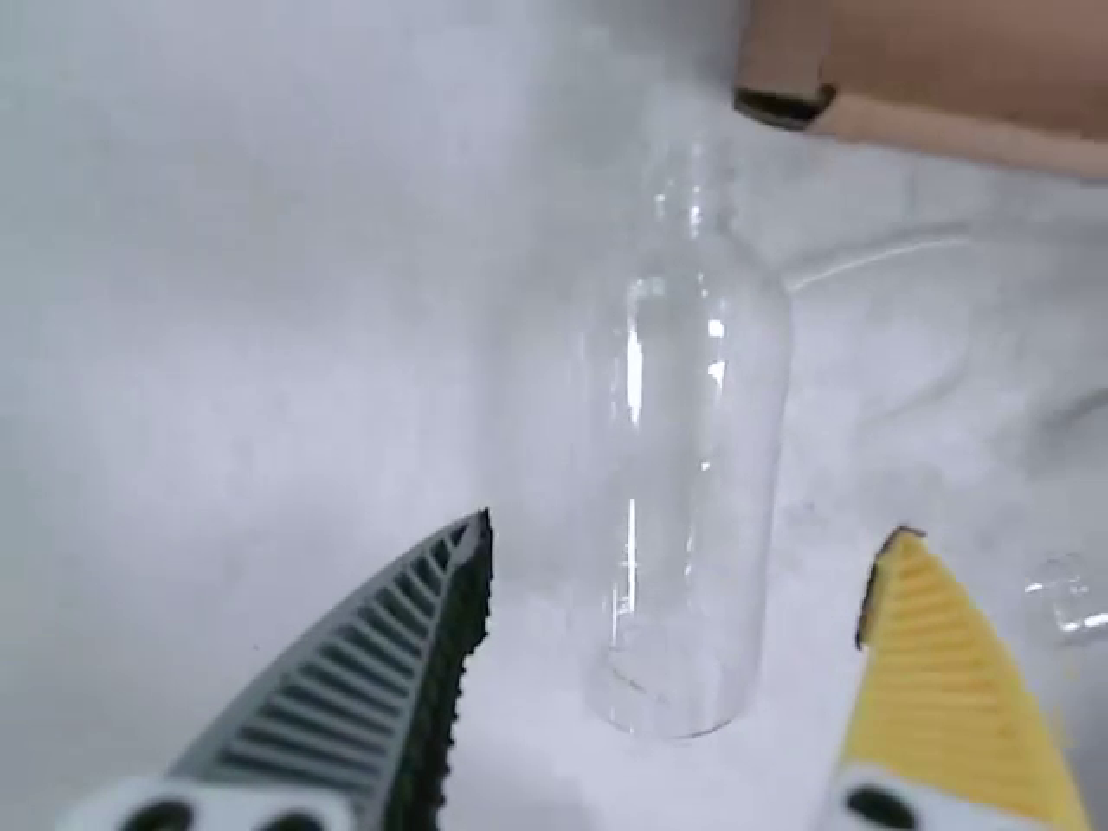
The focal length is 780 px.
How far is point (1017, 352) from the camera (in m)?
0.167
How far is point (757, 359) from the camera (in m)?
0.167
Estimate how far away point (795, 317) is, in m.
0.163
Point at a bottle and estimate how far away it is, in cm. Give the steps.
Position in the image: (686, 341)
Edge pixels: (586, 429), (778, 448)
Size in pixels = √((778 - 586)² + (448 - 429)²) = 193 px
True size ≈ 4.3 cm
Depth = focal length · true size / size in pixels = 780 · 4.3 / 193 = 17.4 cm
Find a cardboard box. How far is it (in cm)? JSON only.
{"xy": [975, 78], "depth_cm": 14.3}
